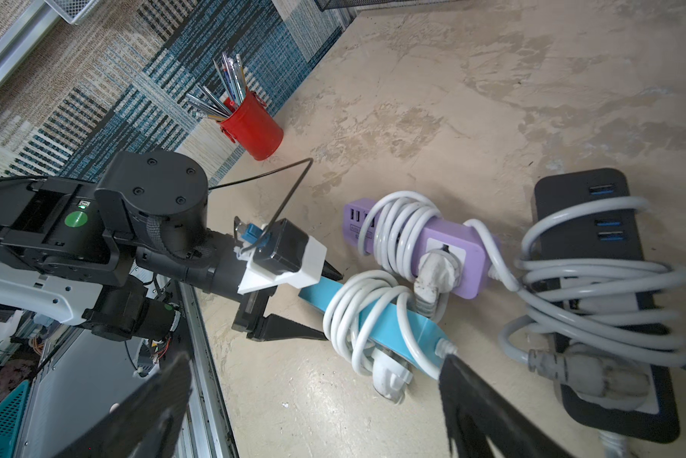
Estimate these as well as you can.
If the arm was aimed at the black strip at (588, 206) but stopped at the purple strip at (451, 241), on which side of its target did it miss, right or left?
left
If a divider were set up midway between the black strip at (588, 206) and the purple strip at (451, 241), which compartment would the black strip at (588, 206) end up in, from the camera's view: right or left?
right
